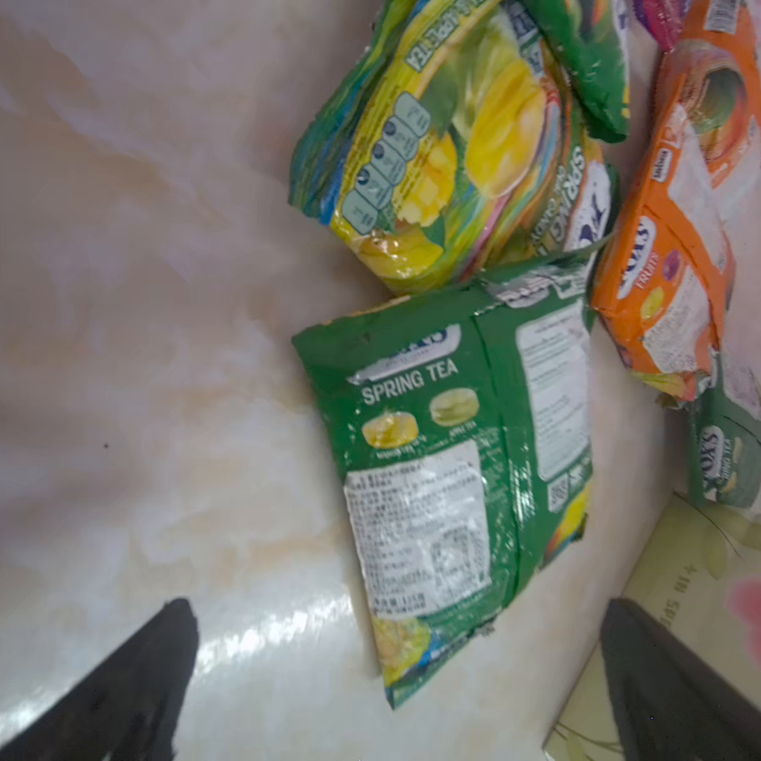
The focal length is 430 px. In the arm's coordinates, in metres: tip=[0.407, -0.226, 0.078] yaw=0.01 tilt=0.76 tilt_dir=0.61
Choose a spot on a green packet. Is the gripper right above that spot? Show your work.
Green packet: at (453, 376)
Where the gripper would land: (279, 523)
Offset right in the image ≈ 0.048 m
Offset up in the image ≈ 0.048 m
Image right, in the arm's axes = (cos(yaw), sin(yaw)) = (cos(0.01), sin(0.01)) = (1.000, 0.010)
Image up, in the arm's axes = (-sin(yaw), cos(yaw)) = (-0.010, 1.000)
Move = offset right × image right + offset up × image up = 0.048 × (1.000, 0.010) + 0.048 × (-0.010, 1.000) = (0.048, 0.048) m
Goal = tip + move = (0.407, -0.226) + (0.048, 0.048) = (0.455, -0.178) m
Distance to move = √(0.048² + 0.048²) = 0.068 m
Lined up (within 0.02 m)? 0.068 ≥ 0.02, so no
